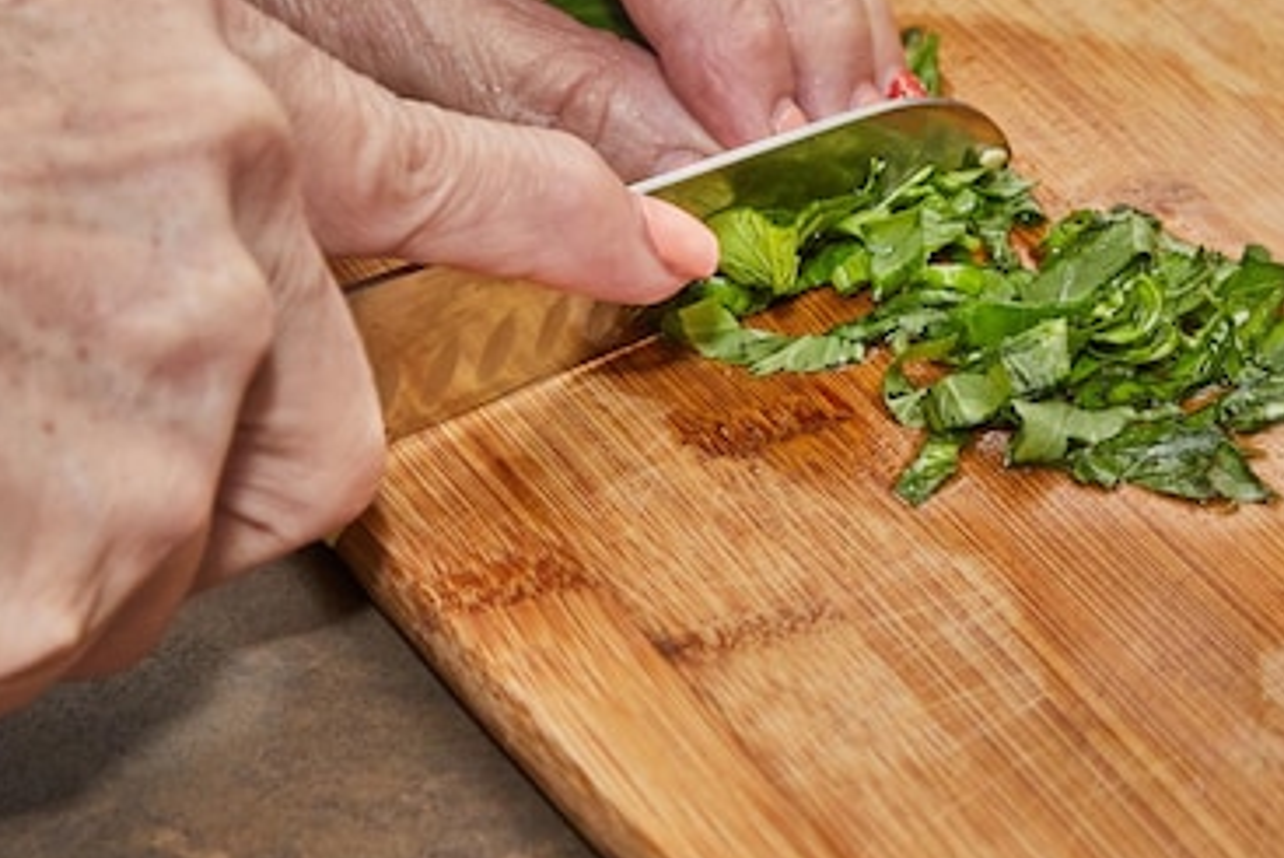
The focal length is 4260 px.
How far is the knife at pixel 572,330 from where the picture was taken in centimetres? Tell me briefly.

Roughly 64.8 cm from the viewpoint.

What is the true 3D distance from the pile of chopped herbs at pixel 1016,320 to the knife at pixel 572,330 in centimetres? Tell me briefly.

6.7 cm or so.

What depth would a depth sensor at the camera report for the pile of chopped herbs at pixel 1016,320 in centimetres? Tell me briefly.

It's 64.7 cm away.

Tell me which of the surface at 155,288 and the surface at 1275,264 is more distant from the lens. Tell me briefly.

The farther one is the surface at 1275,264.

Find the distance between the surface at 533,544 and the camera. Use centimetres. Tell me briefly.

The depth is 62.4 cm.

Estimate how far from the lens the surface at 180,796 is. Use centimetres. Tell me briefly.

It's about 59.2 cm away.

